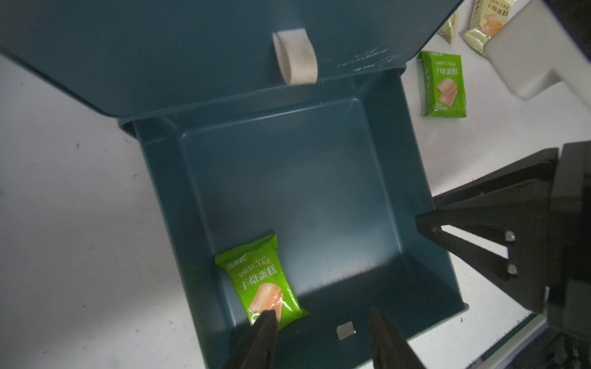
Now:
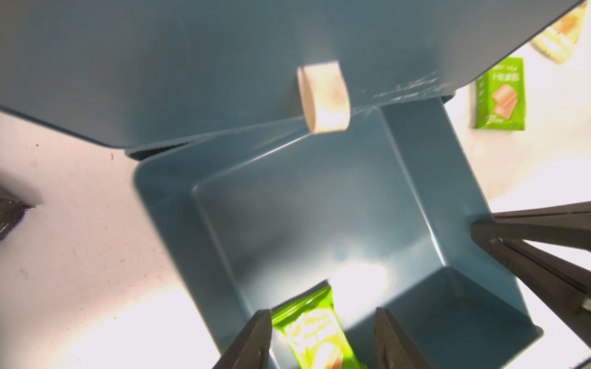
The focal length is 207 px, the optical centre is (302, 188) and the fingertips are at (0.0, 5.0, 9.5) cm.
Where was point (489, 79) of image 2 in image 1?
[433, 73]
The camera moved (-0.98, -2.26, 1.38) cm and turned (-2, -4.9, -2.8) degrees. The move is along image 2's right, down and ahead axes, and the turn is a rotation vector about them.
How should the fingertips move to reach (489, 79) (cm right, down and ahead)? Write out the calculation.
Match in image 1: (433, 73)
Lens distortion: small
Without the rotation = (433, 73) rotated by (2, 4.9, 2.8) degrees = (469, 63)
Parallax in x = 469 - 489 = -20 px
Pixels from centre = 469 - 302 = 167 px
Depth = (focal length * move right - pixels from centre * move ahead) / parallax = (207 * (-0.98) - 167 * 1.38) / (-20) = (-202.86 - 230.46) / (-20) = -433.32 / (-20) = 21.7 cm
Right of the camera ~ 19.6 cm
Down from the camera ~ -10.8 cm
Offset = (right, down, depth) - fingertips = (19.6, -10.8, 21.7) - (0.0, 5.0, 9.5) = (19.6, -15.8, 12.2) cm
Would the fingertips close on that exact spot? no
